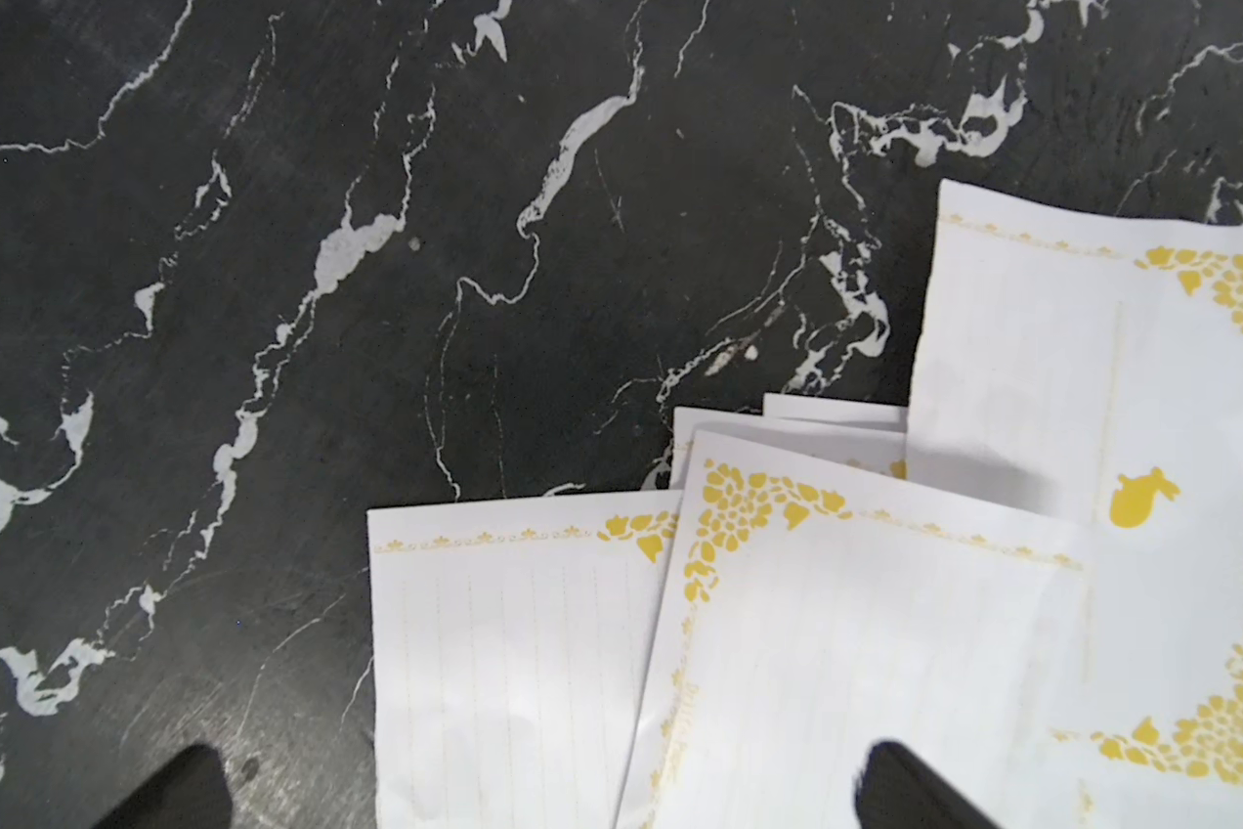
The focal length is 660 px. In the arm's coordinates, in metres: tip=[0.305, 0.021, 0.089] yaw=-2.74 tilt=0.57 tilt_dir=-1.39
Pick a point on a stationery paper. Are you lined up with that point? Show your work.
Stationery paper: at (517, 590)
Spot straight below the gripper: (505, 642)
Gap right in the picture ~ 0.003 m
Gap up in the picture ~ 0.013 m
Picture right, in the arm's axes = (cos(yaw), sin(yaw)) = (cos(-2.74), sin(-2.74)) = (-0.920, -0.391)
Picture up, in the arm's axes = (-sin(yaw), cos(yaw)) = (0.391, -0.920)
Move = gap right * picture right + gap up * picture up = 0.003 * (-0.920, -0.391) + 0.013 * (0.391, -0.920) = (0.002, -0.013) m
New position = tip + move = (0.305, 0.021) + (0.002, -0.013) = (0.307, 0.008) m
Distance to move = sqrt(0.002**2 + (-0.013)**2) = 0.013 m
Lined up (within 0.02 m)? 0.013 < 0.02, so yes
